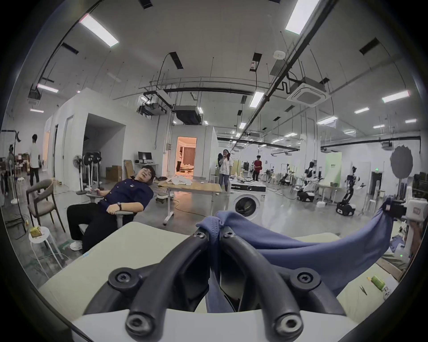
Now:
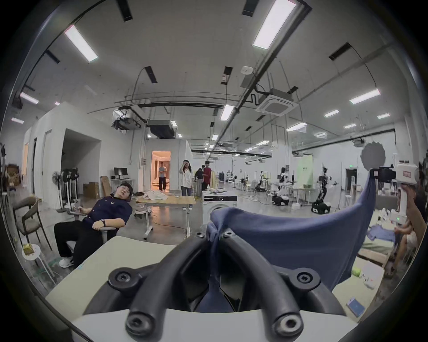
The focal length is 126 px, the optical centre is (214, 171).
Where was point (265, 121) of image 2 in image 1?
[294, 112]
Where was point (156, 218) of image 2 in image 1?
[178, 204]
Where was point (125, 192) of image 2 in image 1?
[146, 175]
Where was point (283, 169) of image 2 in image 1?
[311, 163]
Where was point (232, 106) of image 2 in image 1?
[262, 93]
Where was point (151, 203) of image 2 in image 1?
[175, 188]
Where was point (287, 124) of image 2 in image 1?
[318, 117]
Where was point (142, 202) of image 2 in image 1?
[165, 186]
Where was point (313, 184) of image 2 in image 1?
[340, 183]
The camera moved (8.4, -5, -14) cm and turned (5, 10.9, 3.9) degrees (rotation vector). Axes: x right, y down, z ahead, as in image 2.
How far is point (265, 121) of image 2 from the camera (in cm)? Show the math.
In image 1: (294, 112)
Lens distortion: too large to triangulate
Depth ≈ 807.5 cm
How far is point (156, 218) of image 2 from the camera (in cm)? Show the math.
In image 1: (178, 204)
Lens distortion: too large to triangulate
Depth ≈ 288.5 cm
